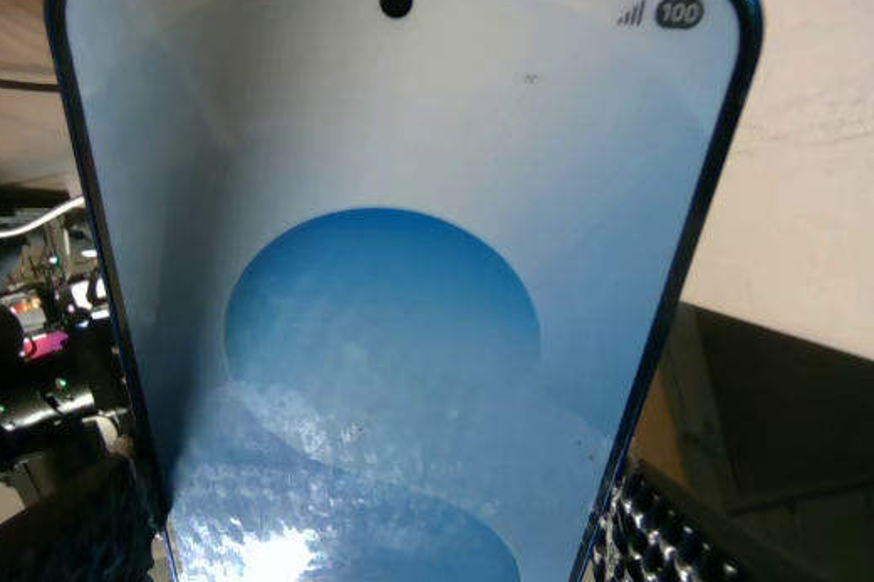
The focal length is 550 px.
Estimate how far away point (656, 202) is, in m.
0.063
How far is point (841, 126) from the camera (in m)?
0.453
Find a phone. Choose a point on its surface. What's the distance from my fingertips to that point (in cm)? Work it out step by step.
Where the fingertips would meet: pixel (376, 473), depth ~ 9.5 cm
Phone: pixel (401, 161), depth ~ 6.3 cm
Forward = object depth - fingertip depth = 6.3 - 9.5 = -3.2 cm
Right of the fingertips ~ 0.3 cm
Down from the fingertips ~ -4.7 cm
Distance = sqrt(forward**2 + right**2 + down**2) = sqrt((-3.2)**2 + 0.3**2 + (-4.7)**2) = 5.7 cm
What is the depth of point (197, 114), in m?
0.063
